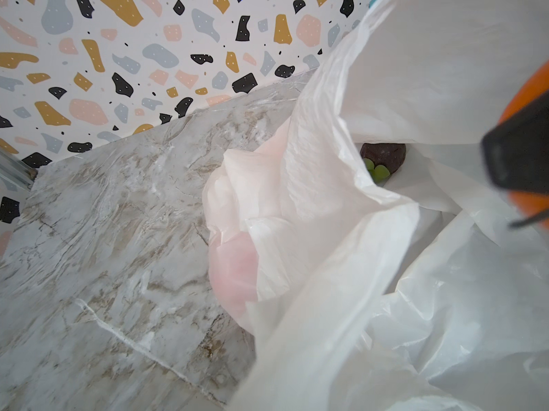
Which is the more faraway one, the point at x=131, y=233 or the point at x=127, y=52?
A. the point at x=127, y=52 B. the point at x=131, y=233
A
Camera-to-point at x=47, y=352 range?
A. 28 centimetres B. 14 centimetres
A
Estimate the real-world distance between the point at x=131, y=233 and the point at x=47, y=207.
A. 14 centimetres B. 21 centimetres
B
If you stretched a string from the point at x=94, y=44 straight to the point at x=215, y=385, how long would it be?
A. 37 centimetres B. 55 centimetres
B
